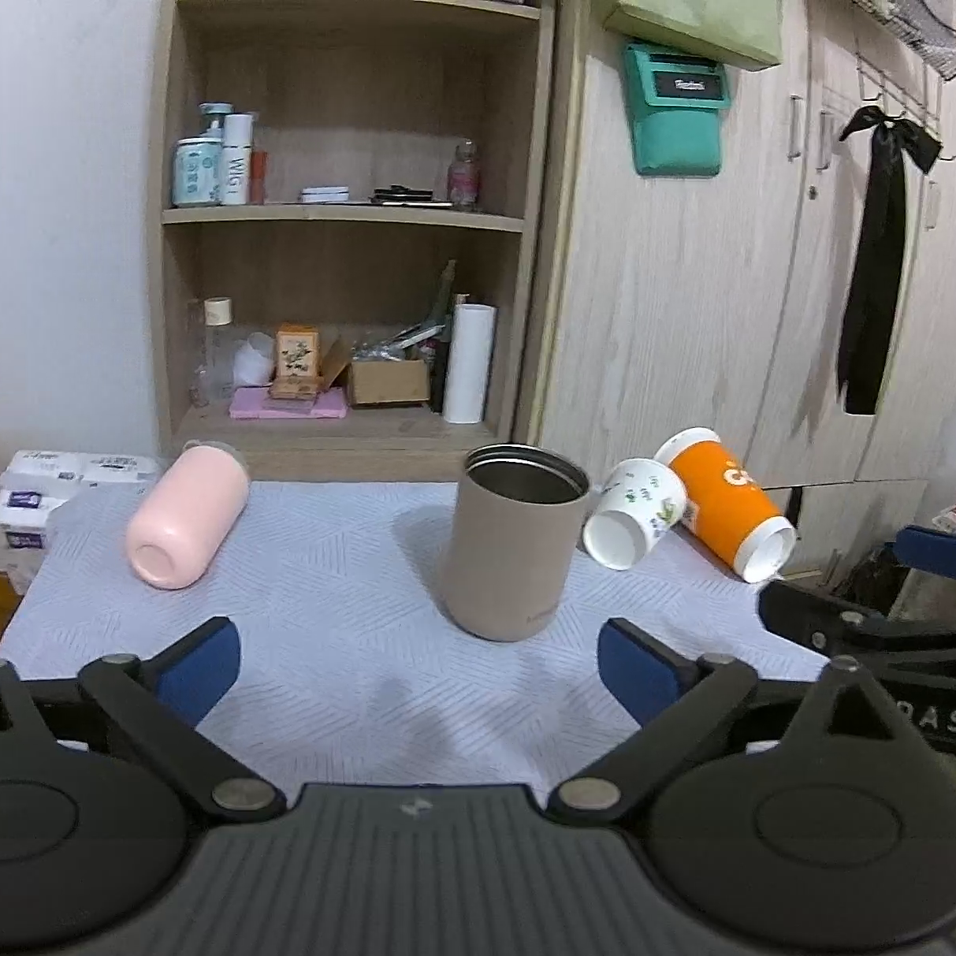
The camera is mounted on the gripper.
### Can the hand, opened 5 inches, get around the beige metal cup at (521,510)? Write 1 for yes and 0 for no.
1

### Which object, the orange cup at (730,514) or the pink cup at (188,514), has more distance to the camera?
orange cup

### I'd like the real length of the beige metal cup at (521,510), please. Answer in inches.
4.7

